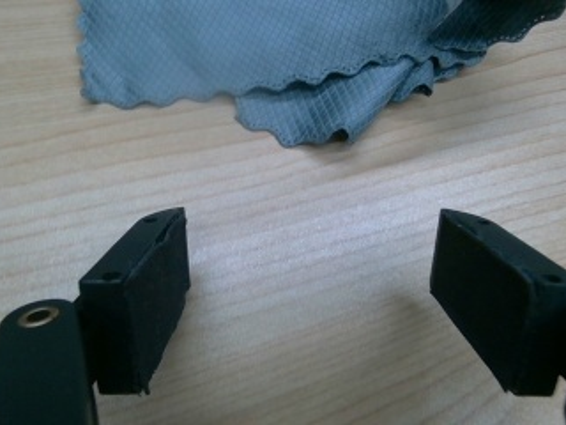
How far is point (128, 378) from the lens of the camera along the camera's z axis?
2.63 inches

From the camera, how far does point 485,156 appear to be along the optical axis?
139mm

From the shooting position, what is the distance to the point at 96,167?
124 millimetres

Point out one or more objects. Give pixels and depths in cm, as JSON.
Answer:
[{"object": "cloth", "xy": [296, 54], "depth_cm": 14.7}]

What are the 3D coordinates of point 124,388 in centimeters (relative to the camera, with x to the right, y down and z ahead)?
(-2.8, 3.1, 6.7)

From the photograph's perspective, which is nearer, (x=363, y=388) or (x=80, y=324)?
(x=80, y=324)

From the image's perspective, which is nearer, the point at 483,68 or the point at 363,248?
the point at 363,248

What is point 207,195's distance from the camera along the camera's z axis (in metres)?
0.121

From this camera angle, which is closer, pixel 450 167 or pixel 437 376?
pixel 437 376

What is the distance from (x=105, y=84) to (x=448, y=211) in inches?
4.96

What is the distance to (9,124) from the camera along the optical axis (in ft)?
0.425

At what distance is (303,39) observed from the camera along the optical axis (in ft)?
0.488

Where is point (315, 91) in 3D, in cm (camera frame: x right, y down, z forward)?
(1.2, -4.5, 14.2)

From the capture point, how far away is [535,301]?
6.4 centimetres

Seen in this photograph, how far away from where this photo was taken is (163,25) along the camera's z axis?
15.1 cm

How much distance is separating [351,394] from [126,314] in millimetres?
61

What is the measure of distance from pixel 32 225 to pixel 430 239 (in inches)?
4.74

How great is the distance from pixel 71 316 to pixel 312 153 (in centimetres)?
9.3
